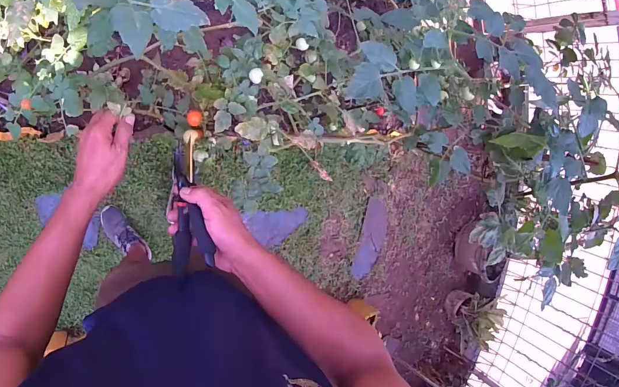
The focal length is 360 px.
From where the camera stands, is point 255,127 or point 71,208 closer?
point 71,208

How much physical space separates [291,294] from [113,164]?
0.28m

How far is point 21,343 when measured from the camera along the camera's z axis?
0.910 ft

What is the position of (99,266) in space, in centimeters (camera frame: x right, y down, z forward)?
(-81.6, 30.8, 124.0)

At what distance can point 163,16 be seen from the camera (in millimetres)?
251

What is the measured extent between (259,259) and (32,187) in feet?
3.72

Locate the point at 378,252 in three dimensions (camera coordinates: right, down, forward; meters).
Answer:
(0.393, 0.319, 1.954)

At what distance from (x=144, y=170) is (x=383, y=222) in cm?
123.2

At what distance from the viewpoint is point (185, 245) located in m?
0.51

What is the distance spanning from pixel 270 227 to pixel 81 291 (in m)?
0.85

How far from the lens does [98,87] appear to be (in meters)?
0.54

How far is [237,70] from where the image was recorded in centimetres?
48.2

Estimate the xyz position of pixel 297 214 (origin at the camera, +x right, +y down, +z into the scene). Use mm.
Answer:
(-54, 96, 1647)

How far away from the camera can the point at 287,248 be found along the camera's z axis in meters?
1.65

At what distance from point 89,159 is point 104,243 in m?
1.00

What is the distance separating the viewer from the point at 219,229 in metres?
0.44

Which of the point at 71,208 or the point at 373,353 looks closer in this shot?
the point at 71,208

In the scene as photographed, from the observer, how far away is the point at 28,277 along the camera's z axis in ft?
1.01

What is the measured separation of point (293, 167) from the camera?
62.75 inches

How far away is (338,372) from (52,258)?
0.38 m
